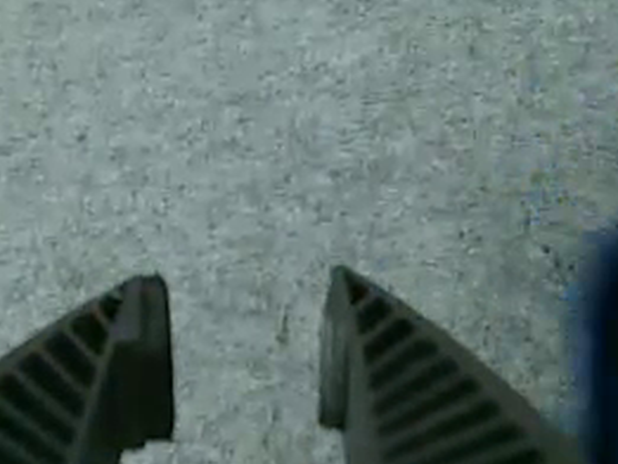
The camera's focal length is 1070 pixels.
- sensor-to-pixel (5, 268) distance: 43.1 centimeters
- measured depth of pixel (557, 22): 41.8 centimeters
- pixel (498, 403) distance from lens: 10.6 centimeters
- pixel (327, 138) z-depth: 42.1 centimeters
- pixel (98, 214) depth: 43.1 centimeters
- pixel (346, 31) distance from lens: 43.9 centimeters
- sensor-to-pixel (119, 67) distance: 45.9 centimeters
